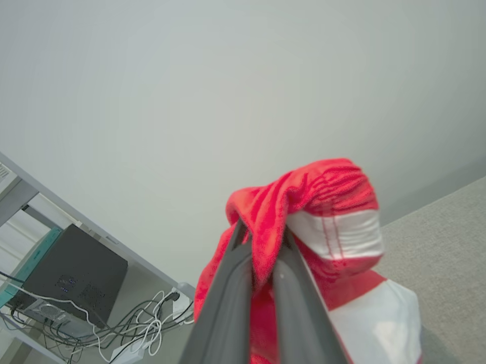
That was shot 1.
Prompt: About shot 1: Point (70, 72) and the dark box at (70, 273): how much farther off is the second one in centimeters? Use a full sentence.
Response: Measured from the camera, the dark box at (70, 273) sits behind point (70, 72) by 93.7 centimetres.

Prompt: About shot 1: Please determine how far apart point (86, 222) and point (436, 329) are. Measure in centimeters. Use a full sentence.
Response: Point (436, 329) lies at a distance from point (86, 222) of about 76.3 centimetres.

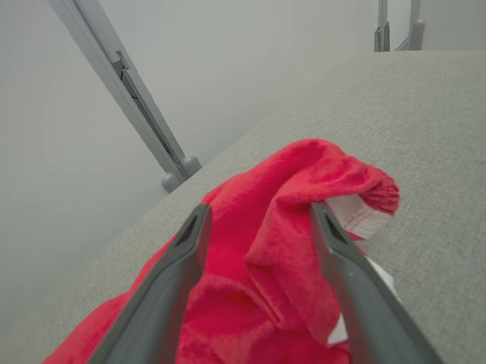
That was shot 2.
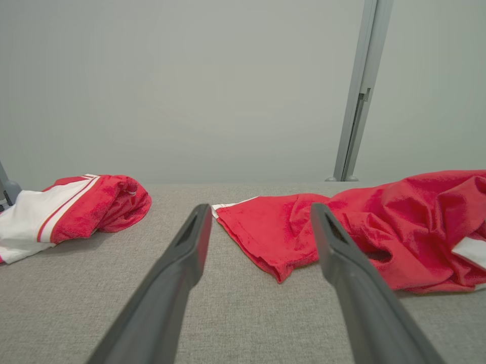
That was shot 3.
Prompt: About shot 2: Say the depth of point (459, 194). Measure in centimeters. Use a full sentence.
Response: Point (459, 194) appears at a camera distance of 19.7 centimetres.

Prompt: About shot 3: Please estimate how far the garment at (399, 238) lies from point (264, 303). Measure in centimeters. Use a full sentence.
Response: The garment at (399, 238) and point (264, 303) sit about 14.3 centimetres from each other.

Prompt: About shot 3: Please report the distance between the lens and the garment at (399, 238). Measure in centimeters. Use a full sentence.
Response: The scene depth at the garment at (399, 238) is 22.3 centimetres.

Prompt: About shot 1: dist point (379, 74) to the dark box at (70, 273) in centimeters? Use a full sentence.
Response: From point (379, 74) to the dark box at (70, 273) it is 171.9 centimetres.

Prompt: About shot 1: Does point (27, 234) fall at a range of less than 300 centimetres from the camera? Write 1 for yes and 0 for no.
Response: 1

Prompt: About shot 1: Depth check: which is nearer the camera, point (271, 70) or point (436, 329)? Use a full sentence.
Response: Weighing point (271, 70) against point (436, 329) for camera distance, the nearer is point (436, 329).

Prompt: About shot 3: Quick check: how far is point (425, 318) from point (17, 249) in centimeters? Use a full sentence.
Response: The estimated distance from point (17, 249) to point (425, 318) is 41.9 centimetres.

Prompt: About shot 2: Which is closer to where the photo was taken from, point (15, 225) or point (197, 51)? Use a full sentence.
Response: From the camera's viewpoint, the closer of point (15, 225) and point (197, 51) is point (15, 225).

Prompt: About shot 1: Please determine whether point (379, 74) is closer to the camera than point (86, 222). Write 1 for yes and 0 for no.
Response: 1

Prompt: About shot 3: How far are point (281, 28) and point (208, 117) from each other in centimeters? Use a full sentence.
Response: The distance separating point (281, 28) and point (208, 117) is roughly 27.7 centimetres.

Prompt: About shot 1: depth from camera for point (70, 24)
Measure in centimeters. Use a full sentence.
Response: The range from the camera to point (70, 24) is 44.7 centimetres.

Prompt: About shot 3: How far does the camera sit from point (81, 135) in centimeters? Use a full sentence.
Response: The range from the camera to point (81, 135) is 70.2 centimetres.

